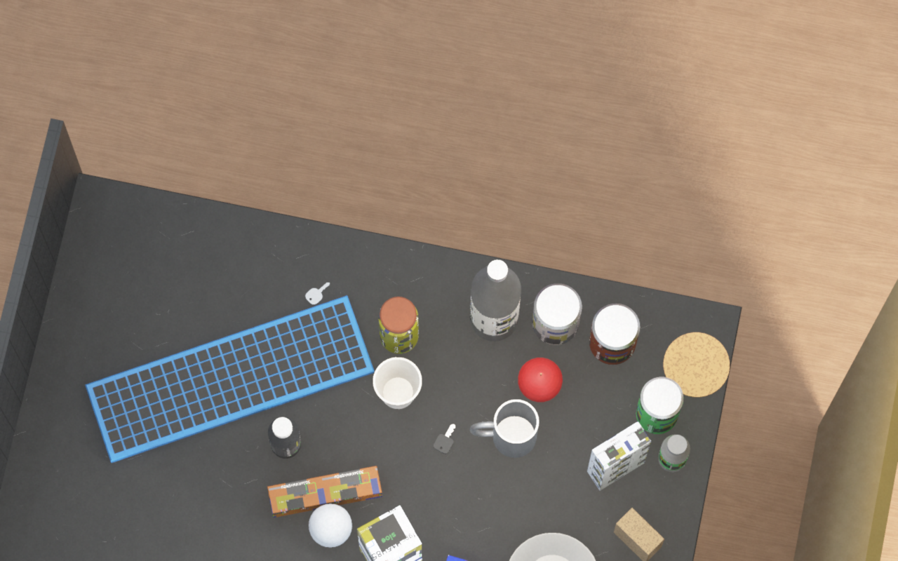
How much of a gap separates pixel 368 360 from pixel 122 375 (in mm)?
386

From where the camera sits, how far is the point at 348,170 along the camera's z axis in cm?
608.3

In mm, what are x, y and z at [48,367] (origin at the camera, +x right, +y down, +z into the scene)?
(-630, 136, 5210)

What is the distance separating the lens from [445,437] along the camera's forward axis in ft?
16.996

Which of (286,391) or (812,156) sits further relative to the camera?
(812,156)

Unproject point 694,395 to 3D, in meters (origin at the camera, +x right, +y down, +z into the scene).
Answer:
(0.385, 0.180, 5.199)

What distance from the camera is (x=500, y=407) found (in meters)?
5.083

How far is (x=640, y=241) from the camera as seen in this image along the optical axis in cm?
605.1

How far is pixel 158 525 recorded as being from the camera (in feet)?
16.889

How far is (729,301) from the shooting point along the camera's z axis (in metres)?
6.024

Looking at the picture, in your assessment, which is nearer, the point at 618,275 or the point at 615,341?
the point at 615,341

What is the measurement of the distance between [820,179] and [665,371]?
994 mm

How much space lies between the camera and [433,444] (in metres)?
5.182

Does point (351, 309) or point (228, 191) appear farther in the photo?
point (228, 191)

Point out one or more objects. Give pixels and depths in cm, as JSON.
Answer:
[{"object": "ball", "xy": [330, 525], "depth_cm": 508.2}, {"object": "key", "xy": [316, 294], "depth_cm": 523.8}]

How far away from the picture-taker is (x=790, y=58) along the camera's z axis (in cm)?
614.0

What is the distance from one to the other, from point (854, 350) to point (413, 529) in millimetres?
1333

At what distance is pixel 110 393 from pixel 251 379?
0.221 meters
